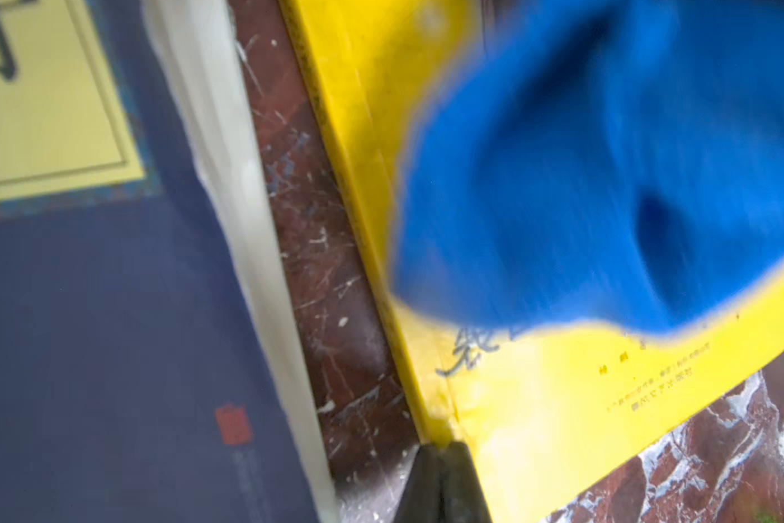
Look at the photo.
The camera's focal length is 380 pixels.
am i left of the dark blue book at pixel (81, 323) no
